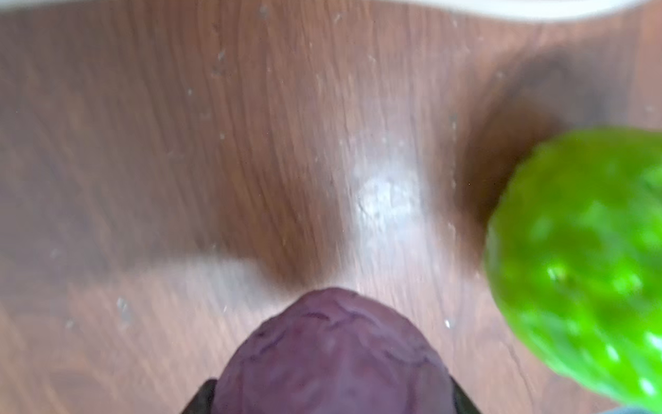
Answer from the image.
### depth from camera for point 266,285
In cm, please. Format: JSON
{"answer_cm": 13.4}

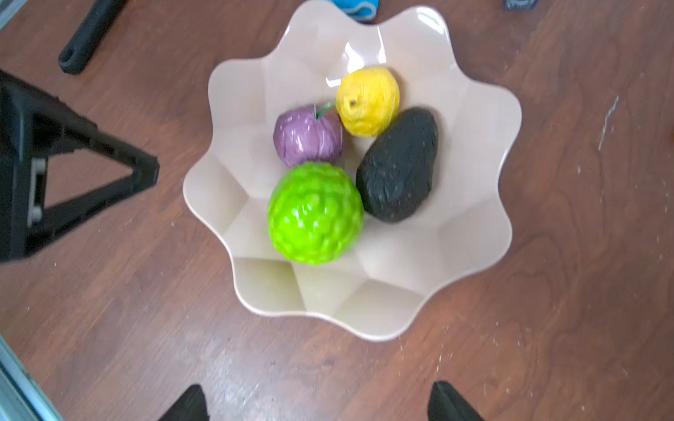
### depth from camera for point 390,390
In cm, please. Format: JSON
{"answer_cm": 26.0}

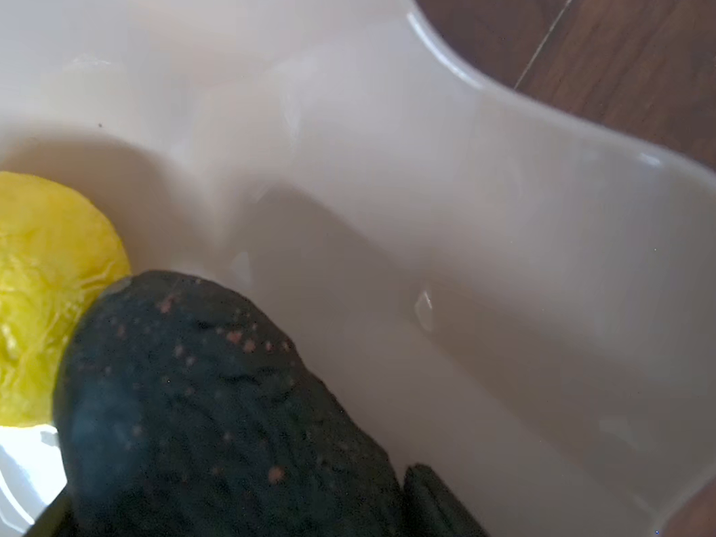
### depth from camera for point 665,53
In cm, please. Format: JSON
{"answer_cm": 13.8}

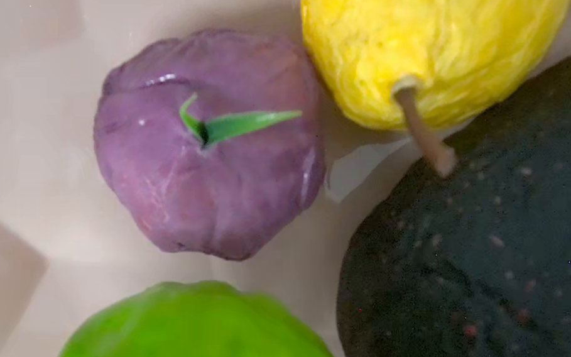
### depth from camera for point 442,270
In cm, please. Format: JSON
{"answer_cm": 9.4}

